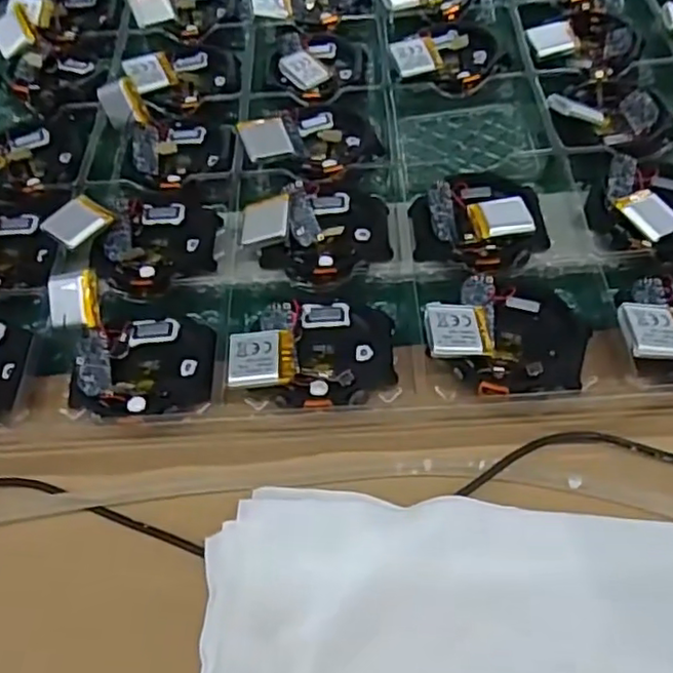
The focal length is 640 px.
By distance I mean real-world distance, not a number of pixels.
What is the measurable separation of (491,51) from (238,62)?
0.13 meters

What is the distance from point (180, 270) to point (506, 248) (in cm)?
13.2

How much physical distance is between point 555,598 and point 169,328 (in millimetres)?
164

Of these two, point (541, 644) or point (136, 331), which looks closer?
point (541, 644)

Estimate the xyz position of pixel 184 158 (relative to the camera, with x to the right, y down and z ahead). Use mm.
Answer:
(-74, -86, 312)

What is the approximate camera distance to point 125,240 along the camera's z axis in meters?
0.27

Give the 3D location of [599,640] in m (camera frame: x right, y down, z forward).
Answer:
(0.077, 0.089, 0.188)

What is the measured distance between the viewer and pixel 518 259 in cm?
25.7

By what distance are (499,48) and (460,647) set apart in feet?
0.92

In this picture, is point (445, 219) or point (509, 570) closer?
point (509, 570)

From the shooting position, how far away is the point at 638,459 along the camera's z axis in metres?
0.22

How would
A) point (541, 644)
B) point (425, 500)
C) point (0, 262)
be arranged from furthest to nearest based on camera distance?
1. point (0, 262)
2. point (425, 500)
3. point (541, 644)

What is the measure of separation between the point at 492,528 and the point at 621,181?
0.16m

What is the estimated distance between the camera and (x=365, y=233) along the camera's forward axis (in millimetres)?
276

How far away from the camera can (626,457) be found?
0.22m

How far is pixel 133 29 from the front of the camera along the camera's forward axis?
35.6 centimetres

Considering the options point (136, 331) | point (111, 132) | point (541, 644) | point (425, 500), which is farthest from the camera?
point (111, 132)

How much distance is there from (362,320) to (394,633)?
0.11 metres

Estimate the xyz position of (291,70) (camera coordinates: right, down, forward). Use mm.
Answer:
(-23, -135, 326)

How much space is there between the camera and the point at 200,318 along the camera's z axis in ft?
0.84

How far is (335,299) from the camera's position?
25.2 cm

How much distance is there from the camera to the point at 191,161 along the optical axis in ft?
1.03

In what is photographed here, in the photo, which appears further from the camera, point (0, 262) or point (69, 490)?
point (0, 262)
